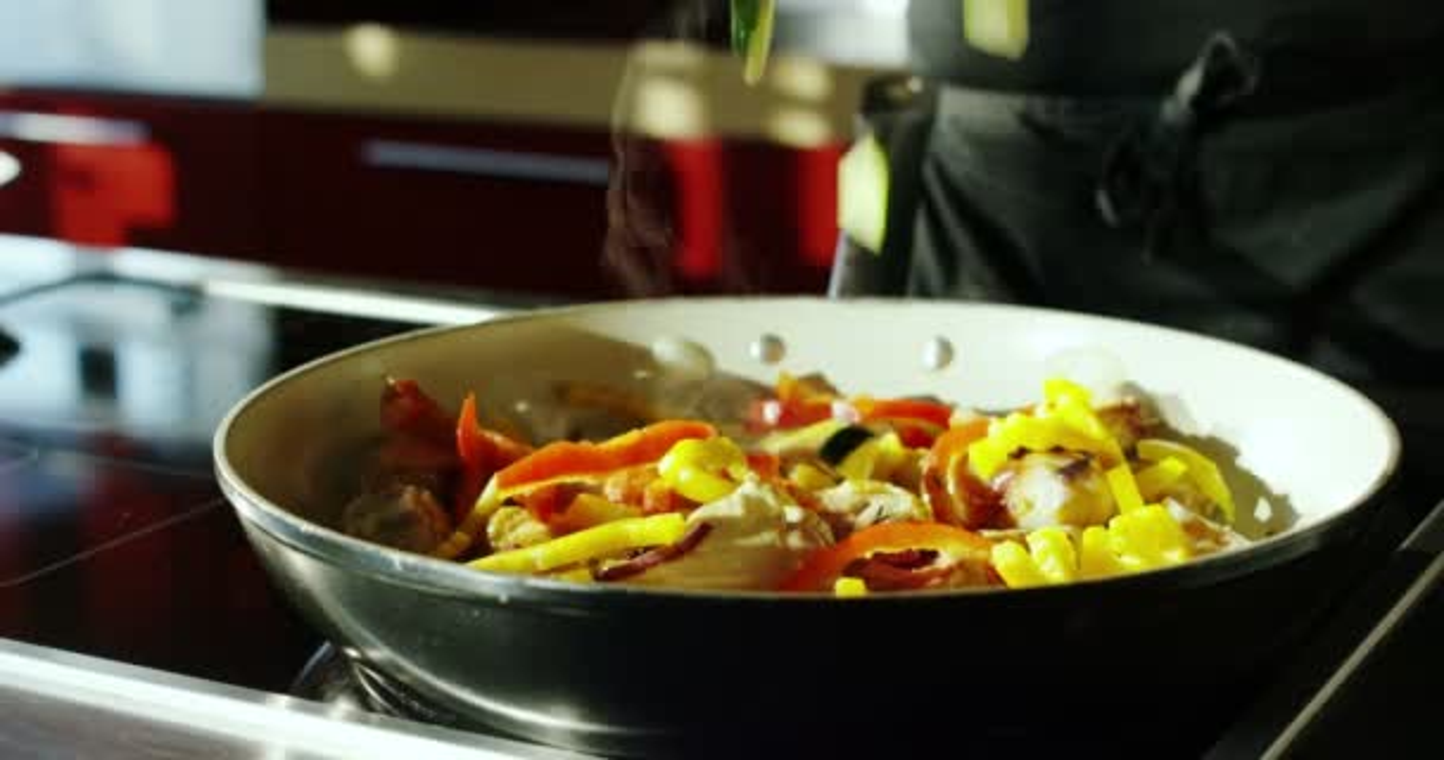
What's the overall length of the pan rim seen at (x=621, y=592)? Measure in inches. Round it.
I make the pan rim seen at (x=621, y=592) about 10 inches.
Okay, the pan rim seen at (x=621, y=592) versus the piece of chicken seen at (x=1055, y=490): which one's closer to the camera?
It's the pan rim.
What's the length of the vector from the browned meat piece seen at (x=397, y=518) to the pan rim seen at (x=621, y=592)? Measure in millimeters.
Close to 155 millimeters.
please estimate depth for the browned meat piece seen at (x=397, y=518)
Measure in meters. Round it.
Looks like 0.84 meters.
